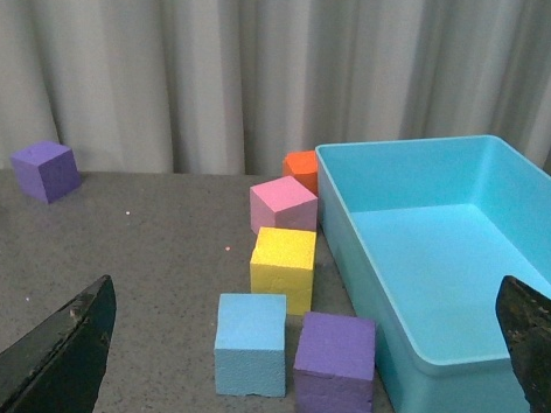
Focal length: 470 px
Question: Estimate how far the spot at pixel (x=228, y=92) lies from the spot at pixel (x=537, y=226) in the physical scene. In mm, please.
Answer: About 419 mm, straight-line.

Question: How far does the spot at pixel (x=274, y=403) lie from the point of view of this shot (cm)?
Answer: The camera is 39.2 cm from the spot at pixel (x=274, y=403).

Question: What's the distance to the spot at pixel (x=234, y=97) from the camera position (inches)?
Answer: Estimated at 25.7 in.

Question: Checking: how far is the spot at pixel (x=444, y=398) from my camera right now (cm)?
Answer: Its depth is about 33.1 cm.

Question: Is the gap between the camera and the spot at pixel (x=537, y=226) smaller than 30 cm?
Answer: No.

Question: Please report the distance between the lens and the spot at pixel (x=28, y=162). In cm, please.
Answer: Approximately 61.1 cm.

